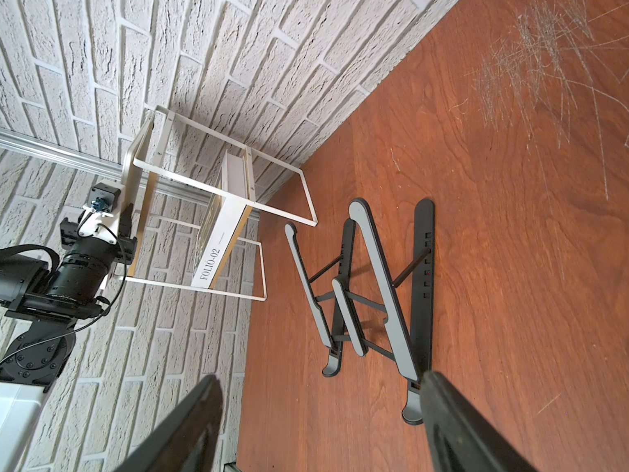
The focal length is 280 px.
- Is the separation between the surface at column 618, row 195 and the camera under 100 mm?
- Nope
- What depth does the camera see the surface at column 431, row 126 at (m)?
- Roughly 0.412 m
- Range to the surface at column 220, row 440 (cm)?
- Roughly 77.9 cm
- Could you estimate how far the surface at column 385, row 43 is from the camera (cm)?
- Roughly 50.4 cm
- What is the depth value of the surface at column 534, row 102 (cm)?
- Roughly 29.2 cm
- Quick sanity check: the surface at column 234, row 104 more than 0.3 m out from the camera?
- Yep
